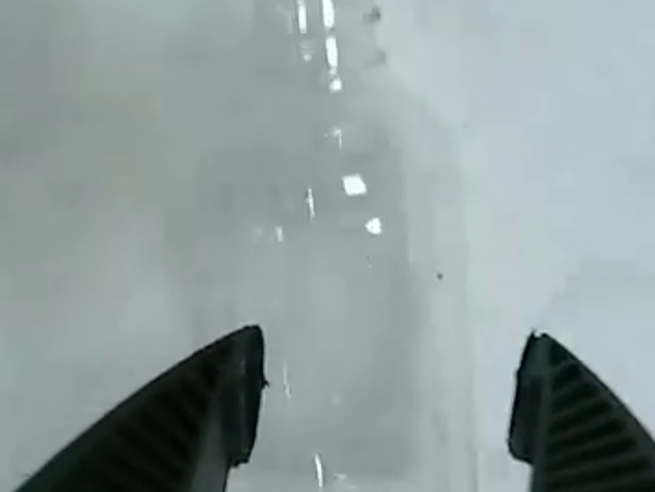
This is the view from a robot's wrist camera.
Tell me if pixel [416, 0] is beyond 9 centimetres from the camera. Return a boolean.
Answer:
True
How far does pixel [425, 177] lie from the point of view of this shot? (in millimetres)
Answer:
Around 156 millimetres
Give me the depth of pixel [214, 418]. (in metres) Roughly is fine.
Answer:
Around 0.12 metres
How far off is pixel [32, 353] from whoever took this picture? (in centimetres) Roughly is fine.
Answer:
Around 17 centimetres
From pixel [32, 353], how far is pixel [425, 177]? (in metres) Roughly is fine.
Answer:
Around 0.09 metres
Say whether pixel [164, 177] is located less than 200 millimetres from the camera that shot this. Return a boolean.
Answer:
True
